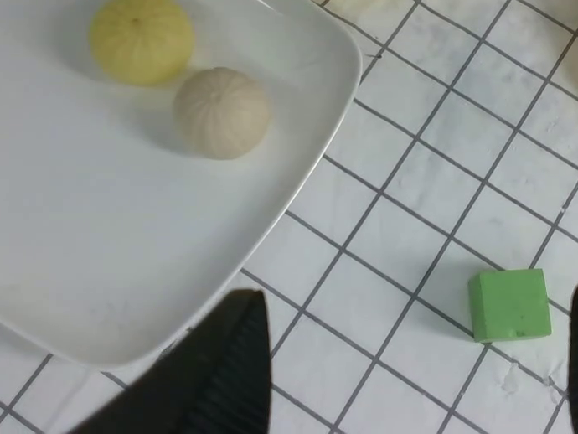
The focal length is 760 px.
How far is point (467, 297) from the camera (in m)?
0.426
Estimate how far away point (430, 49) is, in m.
0.478
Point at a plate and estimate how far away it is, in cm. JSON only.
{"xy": [19, 171], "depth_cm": 42.4}
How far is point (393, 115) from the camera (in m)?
0.460
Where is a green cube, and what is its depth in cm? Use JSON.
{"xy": [507, 292], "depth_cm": 39.2}
